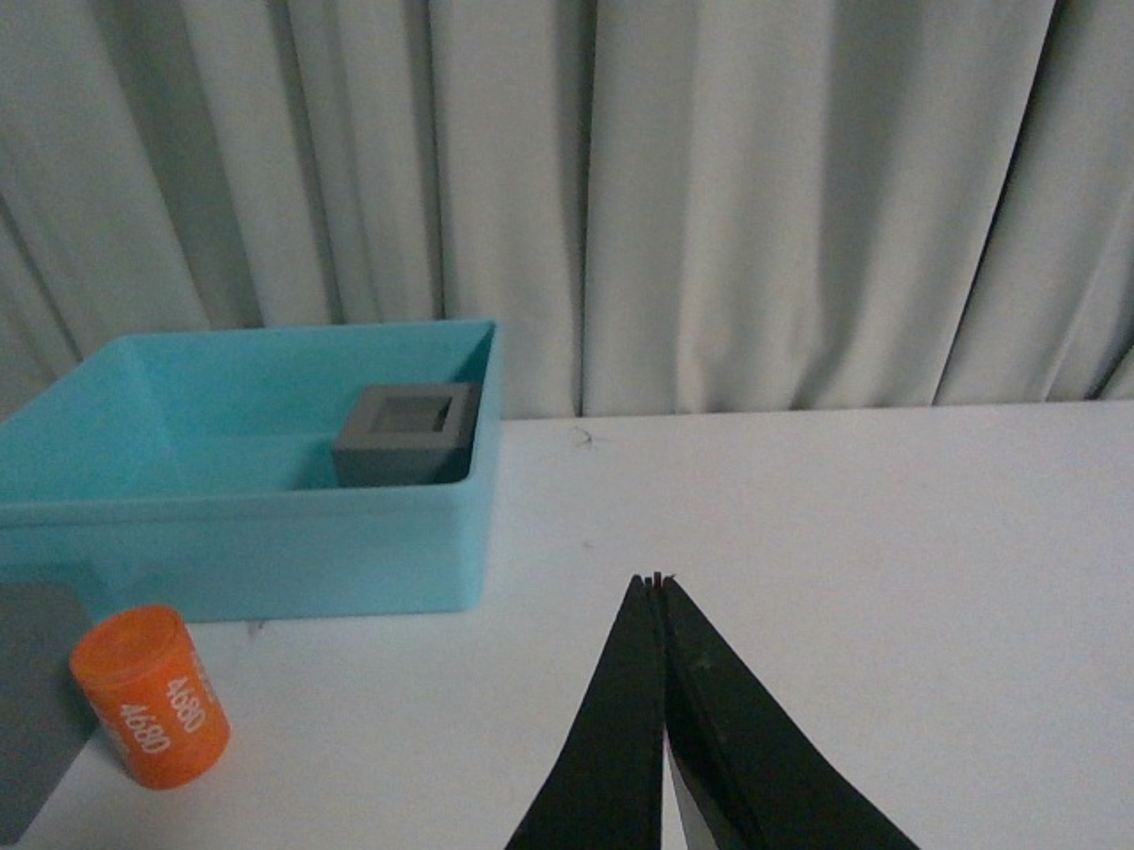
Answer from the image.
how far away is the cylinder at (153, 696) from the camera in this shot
About 31.6 centimetres.

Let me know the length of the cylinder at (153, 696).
My estimate is 9.2 centimetres.

